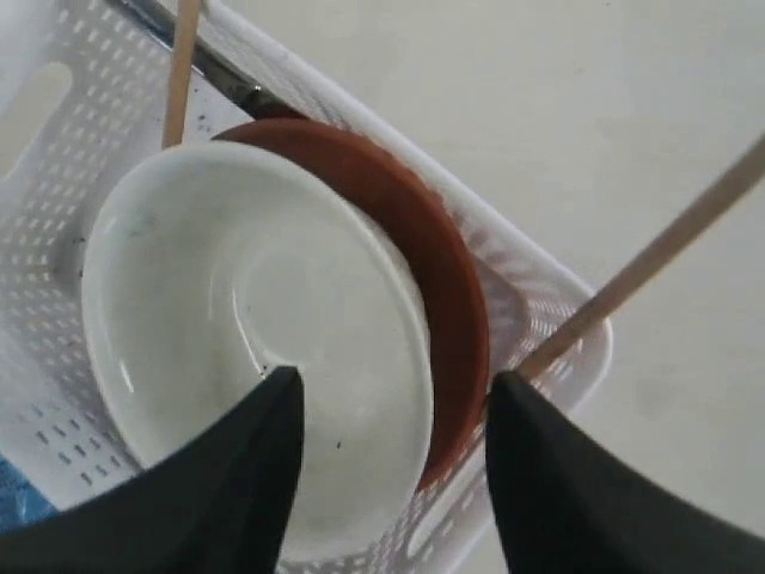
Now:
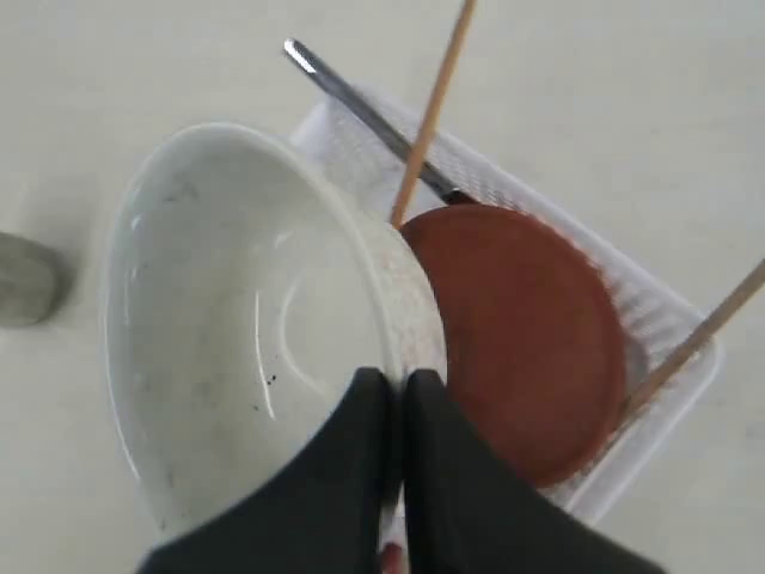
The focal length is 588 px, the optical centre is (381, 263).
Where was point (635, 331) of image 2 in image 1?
[516, 279]
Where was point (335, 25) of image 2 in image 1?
out of view
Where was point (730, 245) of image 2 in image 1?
[640, 156]
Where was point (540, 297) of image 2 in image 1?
hidden
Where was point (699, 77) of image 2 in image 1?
out of view
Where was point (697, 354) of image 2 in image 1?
[582, 335]
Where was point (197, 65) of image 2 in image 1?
out of view
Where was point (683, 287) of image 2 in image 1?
[579, 214]
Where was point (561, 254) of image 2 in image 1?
[407, 192]
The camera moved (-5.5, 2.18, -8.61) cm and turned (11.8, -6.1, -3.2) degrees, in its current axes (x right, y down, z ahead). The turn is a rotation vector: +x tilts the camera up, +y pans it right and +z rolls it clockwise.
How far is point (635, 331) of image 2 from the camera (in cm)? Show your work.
In image 1: (516, 279)
Lens distortion: small
Corrected for the turn = (516, 279) rotated by (-11.8, 6.1, 3.2) degrees = (584, 415)
Parallax in y = 415 - 331 = 84 px
Pixels from centre = 415 - 263 = 152 px
Depth = (focal length * move down - pixels from centre * move ahead) / parallax = (588 * 2.18 - 152 * (-8.61)) / 84 = (1281.84 - (-1308.72)) / 84 = 2590.56 / 84 = 30.8 cm
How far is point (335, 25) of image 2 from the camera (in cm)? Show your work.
In image 1: out of view, so can't triangulate
Depth by eye ≈ 41.3 cm
